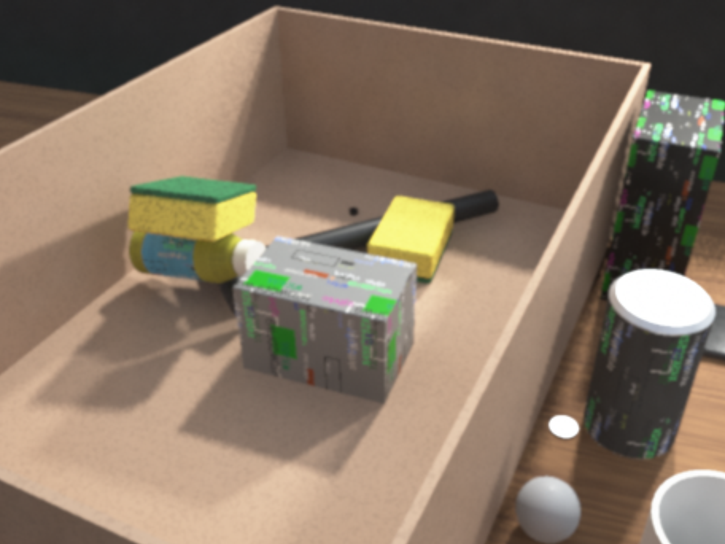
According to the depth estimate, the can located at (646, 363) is 19.4 in from the camera.
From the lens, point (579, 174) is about 30.9 in away.
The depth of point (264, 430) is 22.4 in.
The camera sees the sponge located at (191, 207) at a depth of 23.6 in.
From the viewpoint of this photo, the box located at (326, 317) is 22.0 in away.
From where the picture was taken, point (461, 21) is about 37.4 in away.
